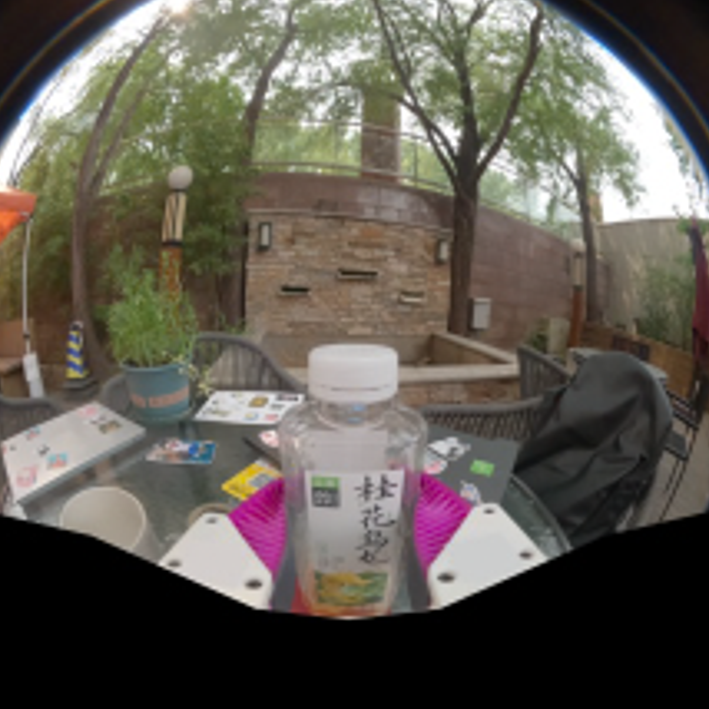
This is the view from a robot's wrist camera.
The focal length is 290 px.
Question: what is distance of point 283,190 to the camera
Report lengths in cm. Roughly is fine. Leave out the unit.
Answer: 286

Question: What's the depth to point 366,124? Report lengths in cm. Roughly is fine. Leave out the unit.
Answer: 287

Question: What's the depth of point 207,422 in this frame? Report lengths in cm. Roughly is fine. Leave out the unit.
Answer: 46

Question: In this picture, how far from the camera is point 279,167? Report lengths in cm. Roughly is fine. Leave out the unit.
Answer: 280

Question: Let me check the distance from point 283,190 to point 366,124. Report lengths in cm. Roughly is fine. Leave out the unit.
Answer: 149

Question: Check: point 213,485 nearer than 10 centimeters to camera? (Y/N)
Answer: N

